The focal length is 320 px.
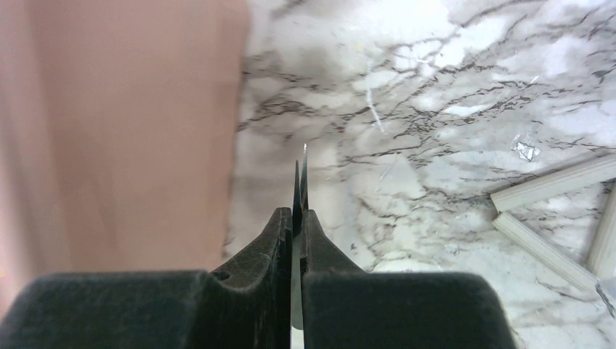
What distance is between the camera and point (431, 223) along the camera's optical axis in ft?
0.620

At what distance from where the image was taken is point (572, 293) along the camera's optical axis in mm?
175

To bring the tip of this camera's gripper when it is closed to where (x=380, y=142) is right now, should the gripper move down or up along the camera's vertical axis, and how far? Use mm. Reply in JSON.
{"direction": "up", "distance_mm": 39}

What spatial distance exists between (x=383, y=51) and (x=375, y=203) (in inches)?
3.47

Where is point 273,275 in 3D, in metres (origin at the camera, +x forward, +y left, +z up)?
(0.078, 0.009, -0.024)

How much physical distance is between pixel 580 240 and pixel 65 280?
0.704 ft

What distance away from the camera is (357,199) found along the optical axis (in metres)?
0.200

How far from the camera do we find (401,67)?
165mm

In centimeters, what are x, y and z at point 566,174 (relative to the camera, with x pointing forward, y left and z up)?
(15.4, -12.7, 0.1)

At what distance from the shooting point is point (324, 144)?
0.640 feet

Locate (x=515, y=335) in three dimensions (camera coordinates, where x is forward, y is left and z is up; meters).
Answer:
(0.196, -0.129, -0.100)

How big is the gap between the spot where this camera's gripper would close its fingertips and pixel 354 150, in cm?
6.2

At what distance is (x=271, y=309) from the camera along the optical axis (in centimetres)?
6.5

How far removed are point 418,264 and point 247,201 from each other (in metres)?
0.125

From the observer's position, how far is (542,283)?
179mm

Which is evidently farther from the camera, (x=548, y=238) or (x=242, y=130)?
(x=242, y=130)

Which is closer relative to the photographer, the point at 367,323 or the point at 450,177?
the point at 367,323

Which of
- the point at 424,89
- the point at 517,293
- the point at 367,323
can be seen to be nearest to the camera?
the point at 367,323

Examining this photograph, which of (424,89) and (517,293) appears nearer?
(424,89)

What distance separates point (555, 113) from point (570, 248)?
0.074 metres

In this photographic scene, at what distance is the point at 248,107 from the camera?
20.4cm

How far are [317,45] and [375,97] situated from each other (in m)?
0.043

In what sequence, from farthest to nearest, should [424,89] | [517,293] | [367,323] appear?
[517,293] > [424,89] > [367,323]

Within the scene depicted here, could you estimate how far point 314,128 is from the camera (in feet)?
0.635

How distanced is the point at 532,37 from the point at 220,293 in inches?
6.70

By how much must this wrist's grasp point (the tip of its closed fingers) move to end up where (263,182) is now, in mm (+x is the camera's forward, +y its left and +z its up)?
(72, 27, 15)

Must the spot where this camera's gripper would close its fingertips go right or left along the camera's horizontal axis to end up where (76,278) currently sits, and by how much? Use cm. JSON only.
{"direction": "left", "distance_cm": 2.0}
